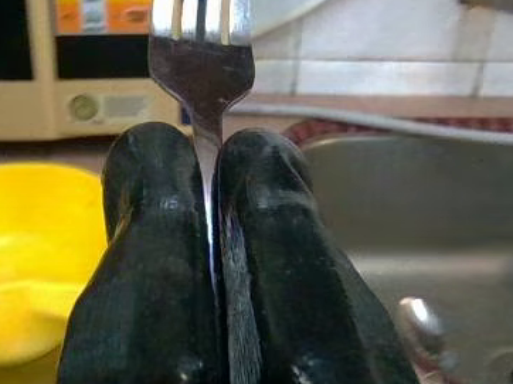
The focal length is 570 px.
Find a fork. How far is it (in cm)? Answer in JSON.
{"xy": [201, 60], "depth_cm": 12.3}
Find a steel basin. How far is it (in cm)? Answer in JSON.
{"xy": [495, 231], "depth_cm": 53.7}
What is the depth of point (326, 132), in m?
0.503
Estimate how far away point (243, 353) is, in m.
0.065
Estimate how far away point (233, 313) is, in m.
0.070
